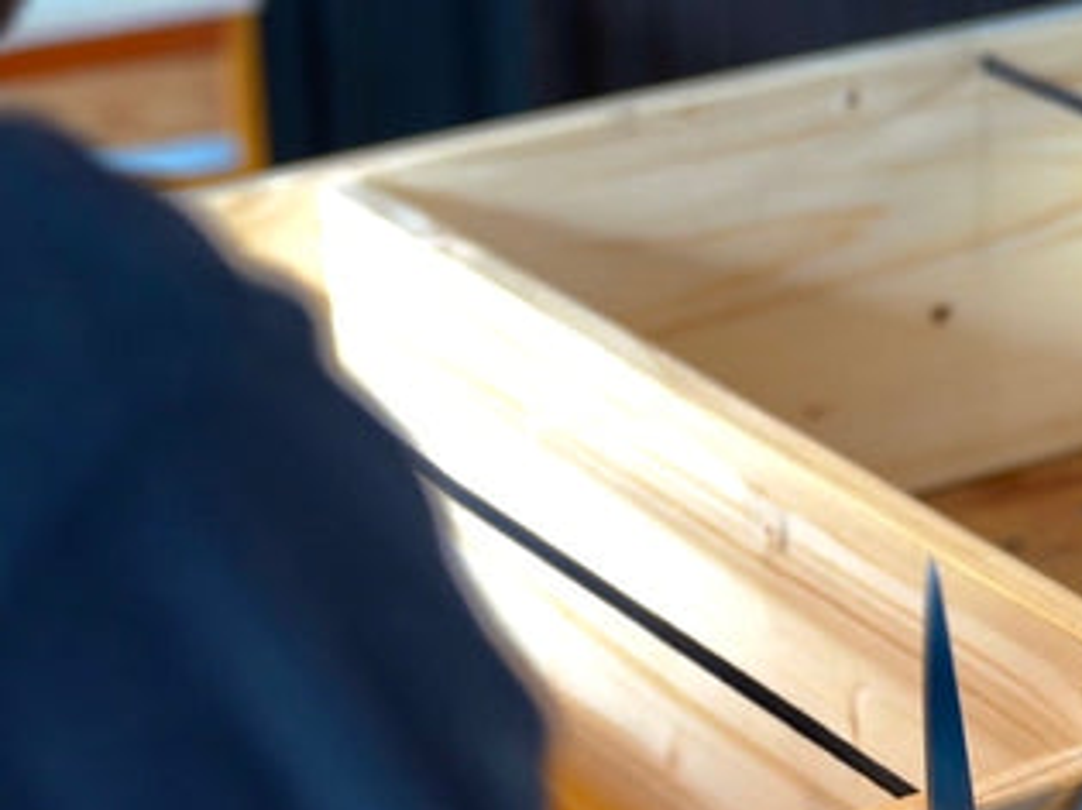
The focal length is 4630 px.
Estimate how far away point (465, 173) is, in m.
1.647
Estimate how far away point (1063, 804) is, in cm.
117.0
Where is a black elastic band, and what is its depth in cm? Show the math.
Position in the image: (664, 633)
Opposite edges: (407, 454), (911, 794)
Apparent span = √((911 − 407)² + (794 − 454)²) = 608 px
Actual span ≈ 17.4 cm
Distance = focal length × actual span / apparent span = 4630 × 17.4 / 608 = 132.5 cm
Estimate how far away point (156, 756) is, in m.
0.771
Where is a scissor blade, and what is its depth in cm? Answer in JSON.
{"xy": [949, 794], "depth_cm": 114.3}
